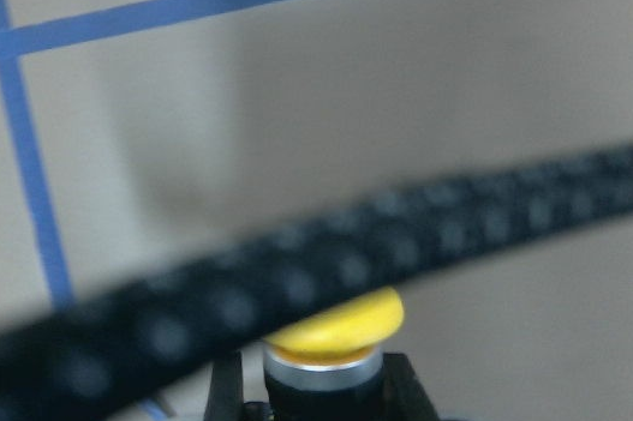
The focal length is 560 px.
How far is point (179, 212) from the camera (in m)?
0.231
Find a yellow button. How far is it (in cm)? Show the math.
Pixel: (352, 326)
Endpoints: (288, 353), (401, 307)
Apparent size = sqrt((401 - 288)^2 + (353 - 307)^2) = 122 px
Actual size: about 3.1 cm
Distance = focal length * actual size / apparent size = 560 * 3.1 / 122 = 14.2 cm
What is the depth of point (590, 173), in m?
0.212
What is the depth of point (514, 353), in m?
0.238
